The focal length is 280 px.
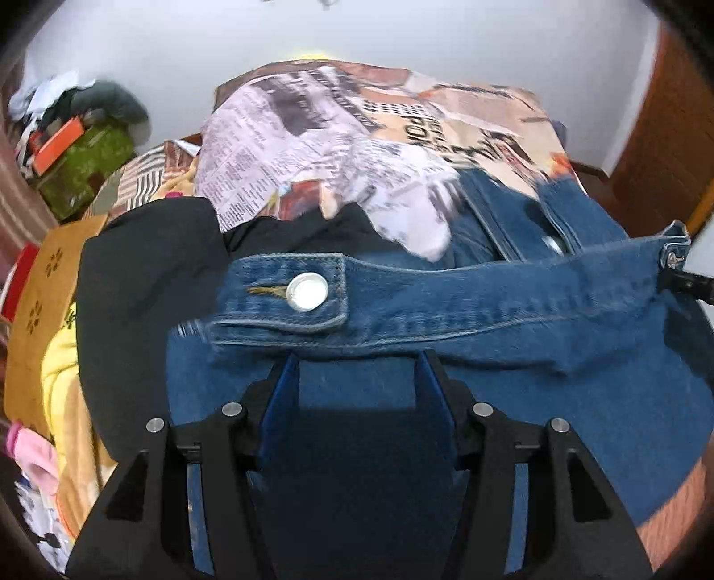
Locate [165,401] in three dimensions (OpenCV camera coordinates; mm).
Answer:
(-103, 61, 112)

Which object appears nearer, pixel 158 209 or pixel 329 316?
pixel 329 316

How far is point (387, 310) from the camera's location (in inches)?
4.89

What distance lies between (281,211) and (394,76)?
41.0 centimetres

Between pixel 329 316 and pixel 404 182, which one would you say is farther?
pixel 404 182

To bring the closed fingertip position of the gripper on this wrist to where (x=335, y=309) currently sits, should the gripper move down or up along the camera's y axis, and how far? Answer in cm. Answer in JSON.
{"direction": "up", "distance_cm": 2.6}

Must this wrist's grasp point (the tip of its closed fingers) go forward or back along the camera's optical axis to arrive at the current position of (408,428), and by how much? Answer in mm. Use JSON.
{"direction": "back", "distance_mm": 25}

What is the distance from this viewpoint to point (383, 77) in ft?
1.43

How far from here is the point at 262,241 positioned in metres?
0.26

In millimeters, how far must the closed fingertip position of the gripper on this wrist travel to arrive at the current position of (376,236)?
110

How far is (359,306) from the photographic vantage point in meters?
0.12

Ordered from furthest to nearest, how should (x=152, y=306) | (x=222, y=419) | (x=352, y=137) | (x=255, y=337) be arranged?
1. (x=352, y=137)
2. (x=152, y=306)
3. (x=255, y=337)
4. (x=222, y=419)

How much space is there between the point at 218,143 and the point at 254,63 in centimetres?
95.5

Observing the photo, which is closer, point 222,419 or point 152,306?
point 222,419

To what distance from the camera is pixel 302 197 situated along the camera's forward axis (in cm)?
30.7

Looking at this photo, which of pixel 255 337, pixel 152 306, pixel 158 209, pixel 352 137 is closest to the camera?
pixel 255 337

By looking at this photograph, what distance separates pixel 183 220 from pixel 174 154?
58.4 cm

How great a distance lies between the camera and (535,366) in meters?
0.12

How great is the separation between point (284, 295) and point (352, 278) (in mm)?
32

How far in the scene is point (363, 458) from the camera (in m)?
0.10

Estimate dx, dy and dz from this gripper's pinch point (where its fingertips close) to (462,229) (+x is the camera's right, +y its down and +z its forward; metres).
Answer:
(0.070, -0.074, 0.042)

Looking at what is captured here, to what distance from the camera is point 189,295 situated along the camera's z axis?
170 mm

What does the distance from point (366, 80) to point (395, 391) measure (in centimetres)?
54.2

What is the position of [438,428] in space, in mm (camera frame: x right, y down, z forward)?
(27, 46, 80)

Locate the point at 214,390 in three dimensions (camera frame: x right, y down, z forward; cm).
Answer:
(-6.5, 4.7, 10.6)

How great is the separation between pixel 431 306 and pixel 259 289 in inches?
3.08

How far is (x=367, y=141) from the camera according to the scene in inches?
12.04
